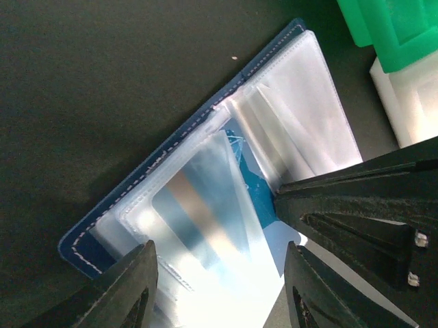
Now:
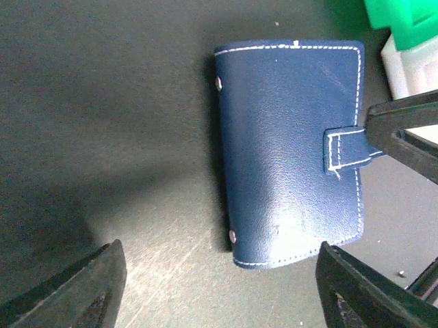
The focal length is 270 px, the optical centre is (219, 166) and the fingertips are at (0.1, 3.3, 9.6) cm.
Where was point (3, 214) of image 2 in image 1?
out of view
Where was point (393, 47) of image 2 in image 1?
[380, 68]
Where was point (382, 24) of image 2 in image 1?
[367, 43]
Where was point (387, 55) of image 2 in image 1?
[375, 76]
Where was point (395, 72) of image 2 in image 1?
[388, 95]
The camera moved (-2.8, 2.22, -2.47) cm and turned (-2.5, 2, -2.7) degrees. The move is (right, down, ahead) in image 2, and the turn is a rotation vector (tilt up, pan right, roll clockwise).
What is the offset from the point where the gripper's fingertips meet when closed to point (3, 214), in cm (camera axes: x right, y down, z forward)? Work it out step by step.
Match in image 1: out of view, so can't triangulate
Estimated depth ≈ 8.3 cm
Right of the camera = (x − centre x) × depth ÷ focal length = (3 − 219) × 8.3 ÷ 270 = -6.6 cm
Down from the camera = (y − centre y) × depth ÷ focal length = (214 − 166) × 8.3 ÷ 270 = 1.5 cm
From the fingertips = (right, down, depth) − fingertips = (-6.6, 1.5, 8.3) − (0.1, 3.3, 9.6) = (-6.7, -1.8, -1.3) cm
Between the fingers? no
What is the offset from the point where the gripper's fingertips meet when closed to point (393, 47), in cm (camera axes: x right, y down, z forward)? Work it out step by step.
Match in image 1: (380, 68)
Lens distortion: small
Without the rotation = (380, 68) rotated by (2.5, -2, 2.7) degrees = (375, 64)
Disparity in x = 375 − 393 = -18 px
Pixels from centre = 375 − 219 = 156 px
Depth = (focal length × move right − pixels from centre × move ahead) ÷ disparity = (270 × (-2.8) − 156 × (-2.47)) ÷ (-18) = (-756 − (-385.32)) ÷ (-18) = -370.68 ÷ (-18) = 20.6 cm
Right of the camera ≈ 13.5 cm
Down from the camera ≈ -9.2 cm
From the fingertips = (right, down, depth) − fingertips = (13.5, -9.2, 20.6) − (0.1, 3.3, 9.6) = (13.4, -12.5, 11.0) cm
Between the fingers? no
